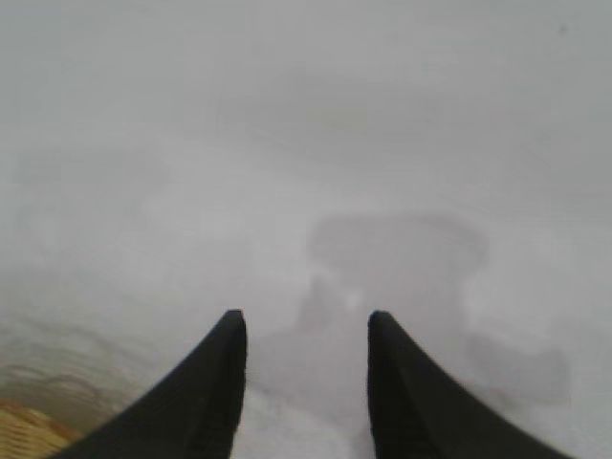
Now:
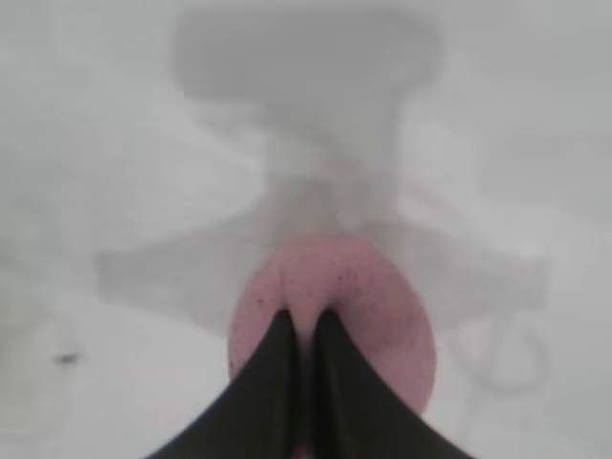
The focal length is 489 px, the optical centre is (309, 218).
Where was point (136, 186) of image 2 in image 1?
[268, 387]
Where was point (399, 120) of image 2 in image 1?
[471, 324]
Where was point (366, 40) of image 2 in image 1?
[436, 267]
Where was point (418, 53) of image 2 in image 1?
[477, 273]
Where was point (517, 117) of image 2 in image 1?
[570, 316]
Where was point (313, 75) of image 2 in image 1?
[398, 294]
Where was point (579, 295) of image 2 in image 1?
out of view
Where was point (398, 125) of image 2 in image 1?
[471, 328]
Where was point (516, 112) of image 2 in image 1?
[568, 312]
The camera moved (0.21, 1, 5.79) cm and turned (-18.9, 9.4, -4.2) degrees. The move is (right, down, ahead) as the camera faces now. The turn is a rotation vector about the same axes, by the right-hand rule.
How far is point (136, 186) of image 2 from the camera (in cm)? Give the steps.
Match in image 1: (268, 387)
Lens distortion: small
Without the rotation = (268, 387) rotated by (18.9, -9.4, 4.2) degrees = (183, 215)
Disparity in x = 183 - 136 = 47 px
Pixels from centre = 183 - 309 = -126 px
Depth = (focal length · move right - pixels from centre · move ahead) / disparity = (489 · 0.21 - (-126) · 5.79) / 47 = (102.69 - (-729.54)) / 47 = 832.23 / 47 = 17.7 cm
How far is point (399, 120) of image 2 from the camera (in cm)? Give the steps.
Match in image 1: (471, 324)
Lens distortion: small
Without the rotation = (471, 324) rotated by (18.9, -9.4, 4.2) degrees = (381, 168)
Disparity in y = 168 - 120 = 48 px
Pixels from centre = 168 - 218 = -50 px
Depth = (focal length · move down - pixels from centre · move ahead) / disparity = (489 · 1 - (-50) · 5.79) / 48 = (489 - (-289.5)) / 48 = 778.5 / 48 = 16.2 cm
